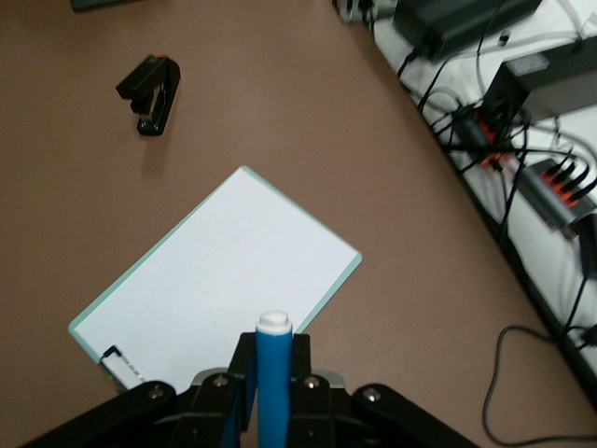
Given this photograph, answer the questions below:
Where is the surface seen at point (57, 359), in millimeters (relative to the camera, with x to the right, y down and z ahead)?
(-288, 159, 423)

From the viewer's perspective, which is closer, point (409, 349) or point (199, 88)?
point (409, 349)

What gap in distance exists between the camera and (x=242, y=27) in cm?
66.1

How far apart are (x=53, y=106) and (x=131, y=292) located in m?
0.37

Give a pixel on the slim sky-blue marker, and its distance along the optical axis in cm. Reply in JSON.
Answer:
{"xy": [272, 374], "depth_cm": 14.1}

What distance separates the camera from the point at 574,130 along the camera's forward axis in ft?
1.83

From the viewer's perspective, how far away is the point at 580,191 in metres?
0.46

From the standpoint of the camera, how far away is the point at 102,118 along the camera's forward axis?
577mm

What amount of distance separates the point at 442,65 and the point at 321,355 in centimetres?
51.4

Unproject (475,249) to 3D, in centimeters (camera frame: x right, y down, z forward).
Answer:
(23.0, 3.1, 47.2)

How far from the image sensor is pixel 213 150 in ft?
1.79

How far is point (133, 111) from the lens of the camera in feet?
1.72

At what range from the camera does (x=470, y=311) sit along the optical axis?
43.9 cm

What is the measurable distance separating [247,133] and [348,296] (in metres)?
0.29

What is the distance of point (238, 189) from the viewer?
0.52m

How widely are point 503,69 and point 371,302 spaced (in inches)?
15.36

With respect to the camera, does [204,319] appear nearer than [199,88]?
Yes
